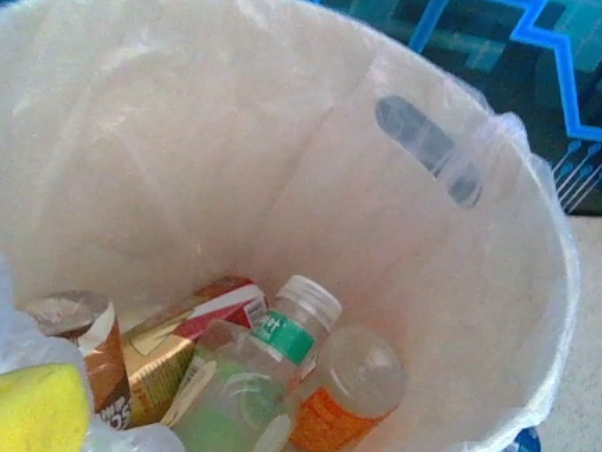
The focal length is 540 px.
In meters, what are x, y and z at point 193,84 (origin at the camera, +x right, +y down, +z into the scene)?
(-0.064, -0.085, 0.327)

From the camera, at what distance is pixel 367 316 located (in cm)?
37.2

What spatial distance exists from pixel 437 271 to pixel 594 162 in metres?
0.509

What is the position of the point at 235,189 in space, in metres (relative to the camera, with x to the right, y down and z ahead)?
(-0.046, -0.026, 0.392)

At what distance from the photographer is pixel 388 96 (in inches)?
12.59

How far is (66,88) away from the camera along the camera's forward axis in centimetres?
27.1

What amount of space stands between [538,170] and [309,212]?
0.564 feet

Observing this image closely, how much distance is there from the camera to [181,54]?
0.309 m

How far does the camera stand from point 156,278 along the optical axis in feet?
1.445

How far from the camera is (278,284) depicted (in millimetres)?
442

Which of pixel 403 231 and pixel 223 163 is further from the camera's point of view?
pixel 223 163

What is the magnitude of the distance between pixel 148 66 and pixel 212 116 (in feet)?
0.179

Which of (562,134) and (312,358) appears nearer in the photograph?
(312,358)

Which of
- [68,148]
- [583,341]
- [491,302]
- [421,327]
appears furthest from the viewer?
[583,341]

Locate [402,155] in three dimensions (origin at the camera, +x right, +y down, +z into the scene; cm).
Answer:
(6.3, -4.4, 32.8)

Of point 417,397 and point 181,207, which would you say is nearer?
point 417,397

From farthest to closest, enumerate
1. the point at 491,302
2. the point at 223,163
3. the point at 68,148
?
the point at 223,163, the point at 68,148, the point at 491,302

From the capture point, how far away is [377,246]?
0.358m

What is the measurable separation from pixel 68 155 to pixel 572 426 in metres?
0.526

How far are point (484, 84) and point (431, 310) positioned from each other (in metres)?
0.328

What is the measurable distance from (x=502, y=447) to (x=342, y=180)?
0.734 ft

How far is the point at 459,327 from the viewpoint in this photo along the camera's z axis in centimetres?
28.7

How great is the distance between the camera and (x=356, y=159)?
0.349 m
